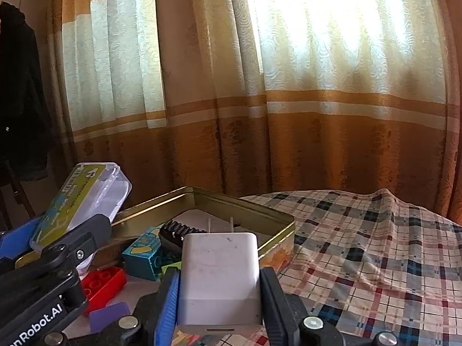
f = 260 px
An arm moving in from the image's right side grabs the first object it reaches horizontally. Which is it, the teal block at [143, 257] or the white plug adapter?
The white plug adapter

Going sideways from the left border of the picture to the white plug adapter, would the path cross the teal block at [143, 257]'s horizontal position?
Yes

